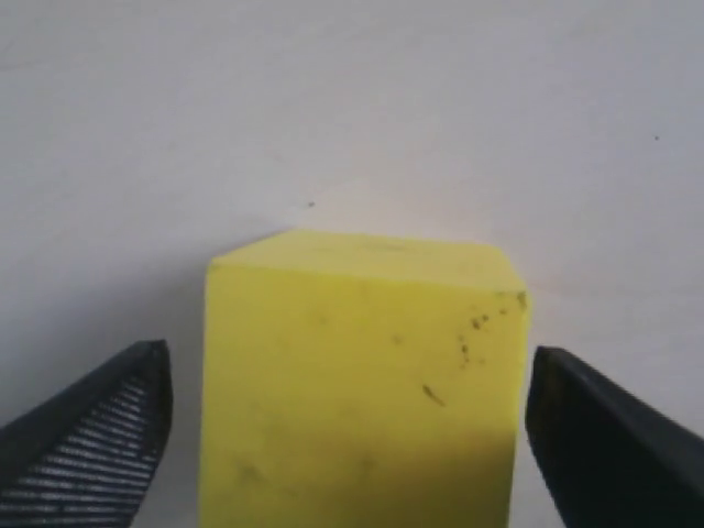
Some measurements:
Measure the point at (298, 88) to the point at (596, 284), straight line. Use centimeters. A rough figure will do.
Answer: The distance is about 10 centimeters.
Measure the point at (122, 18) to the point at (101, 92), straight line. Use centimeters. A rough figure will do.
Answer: The distance is about 2 centimeters.
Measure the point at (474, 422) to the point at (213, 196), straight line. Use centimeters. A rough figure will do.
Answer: The distance is about 10 centimeters.
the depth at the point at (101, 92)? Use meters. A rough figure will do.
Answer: Looks like 0.16 meters.
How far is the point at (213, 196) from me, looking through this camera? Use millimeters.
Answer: The depth is 159 millimeters.
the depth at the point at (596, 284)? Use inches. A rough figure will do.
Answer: It's about 6 inches away.
